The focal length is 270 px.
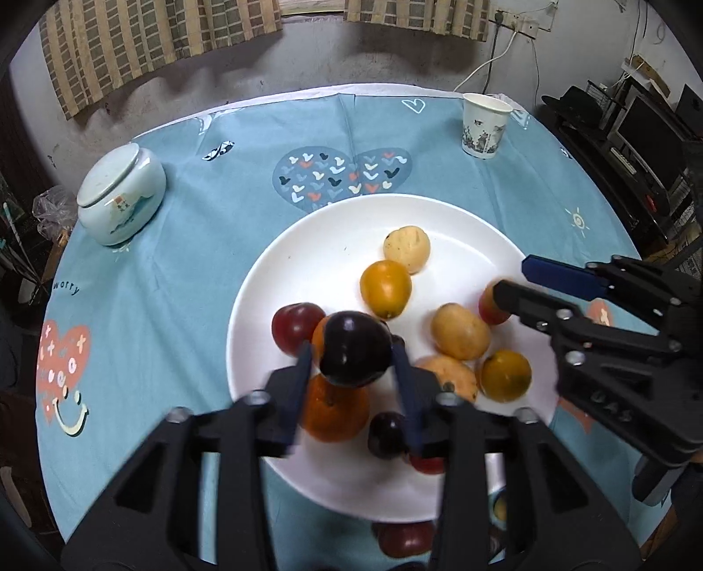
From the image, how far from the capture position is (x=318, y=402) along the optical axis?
140 millimetres

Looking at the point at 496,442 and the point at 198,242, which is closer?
the point at 496,442

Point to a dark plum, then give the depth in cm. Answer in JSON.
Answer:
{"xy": [352, 336], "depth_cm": 10.8}

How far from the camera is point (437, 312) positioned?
173mm

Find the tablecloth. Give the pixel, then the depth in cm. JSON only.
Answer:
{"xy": [176, 264], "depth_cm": 23.0}

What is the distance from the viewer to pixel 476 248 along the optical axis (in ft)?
0.737

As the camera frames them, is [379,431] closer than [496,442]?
No

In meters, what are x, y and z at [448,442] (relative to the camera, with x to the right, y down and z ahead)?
(0.028, 0.047, 0.064)

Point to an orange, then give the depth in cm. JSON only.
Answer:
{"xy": [336, 411], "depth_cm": 13.8}

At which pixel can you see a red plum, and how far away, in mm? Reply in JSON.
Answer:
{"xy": [295, 327], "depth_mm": 165}

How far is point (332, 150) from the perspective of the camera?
31.6 cm

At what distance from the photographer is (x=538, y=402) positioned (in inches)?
6.01

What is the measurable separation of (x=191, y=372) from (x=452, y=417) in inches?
7.69

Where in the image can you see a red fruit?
[402, 538]

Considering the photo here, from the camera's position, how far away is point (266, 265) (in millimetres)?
198

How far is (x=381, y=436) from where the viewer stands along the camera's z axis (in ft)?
0.470

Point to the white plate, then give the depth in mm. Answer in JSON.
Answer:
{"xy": [246, 316], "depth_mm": 181}

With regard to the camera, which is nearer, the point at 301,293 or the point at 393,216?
the point at 301,293

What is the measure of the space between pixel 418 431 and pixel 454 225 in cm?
19.9

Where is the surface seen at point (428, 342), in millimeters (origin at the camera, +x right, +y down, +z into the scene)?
(59, 49, 197)

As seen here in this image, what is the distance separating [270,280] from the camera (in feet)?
0.655

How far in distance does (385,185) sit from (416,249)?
118 mm

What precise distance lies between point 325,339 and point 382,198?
0.159 metres
